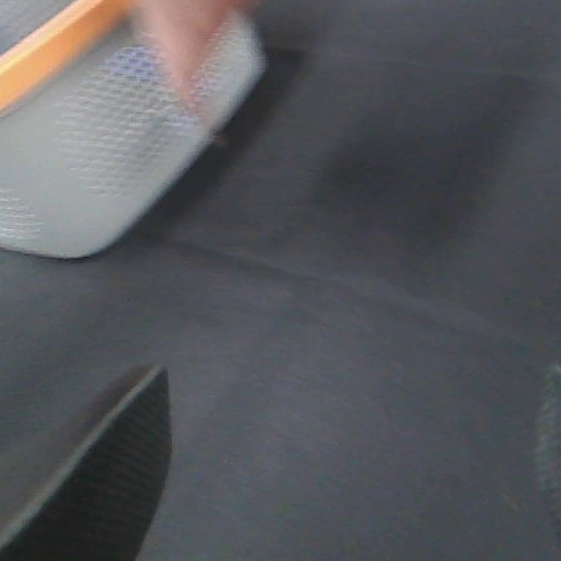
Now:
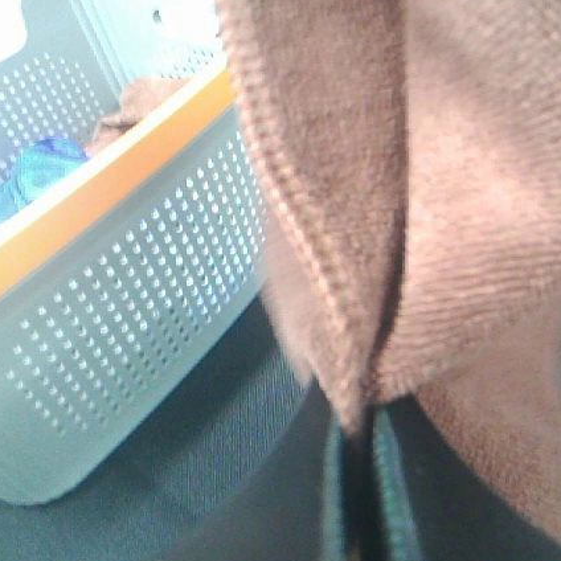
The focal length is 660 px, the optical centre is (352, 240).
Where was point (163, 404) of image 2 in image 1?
[158, 192]
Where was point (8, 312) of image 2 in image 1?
[48, 93]
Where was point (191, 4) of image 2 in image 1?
out of view
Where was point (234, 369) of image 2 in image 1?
[205, 164]
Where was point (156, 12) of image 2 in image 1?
out of view
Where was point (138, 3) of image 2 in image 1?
out of view
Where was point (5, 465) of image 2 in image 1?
[57, 218]
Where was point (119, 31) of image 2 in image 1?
out of view
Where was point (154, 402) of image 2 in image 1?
[151, 190]
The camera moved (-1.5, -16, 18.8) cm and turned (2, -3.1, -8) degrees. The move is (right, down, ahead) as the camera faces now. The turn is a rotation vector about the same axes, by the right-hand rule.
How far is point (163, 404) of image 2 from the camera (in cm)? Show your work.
Match in image 1: (158, 192)
Lens distortion: small
With the camera's turn undone = (158, 192) rotated by (-2, 3.1, 8) degrees = (203, 192)
Parallax in y = 192 - 404 = -212 px
Pixels from centre = 192 - 240 = -48 px
Depth = (focal length · move down - pixels from centre · move ahead) / parallax = (660 · (-16) - (-48) · 18.8) / (-212) = (-10560 - (-902.4)) / (-212) = -9657.6 / (-212) = 45.6 cm
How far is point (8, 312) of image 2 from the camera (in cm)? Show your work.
Match in image 1: (48, 93)
Lens distortion: small
With the camera's turn undone = (48, 93) rotated by (-2, 3.1, 8) degrees = (113, 83)
Parallax in y = 83 - 312 = -229 px
Pixels from centre = 83 - 240 = -157 px
Depth = (focal length · move down - pixels from centre · move ahead) / parallax = (660 · (-16) - (-157) · 18.8) / (-229) = (-10560 - (-2951.6)) / (-229) = -7608.4 / (-229) = 33.2 cm
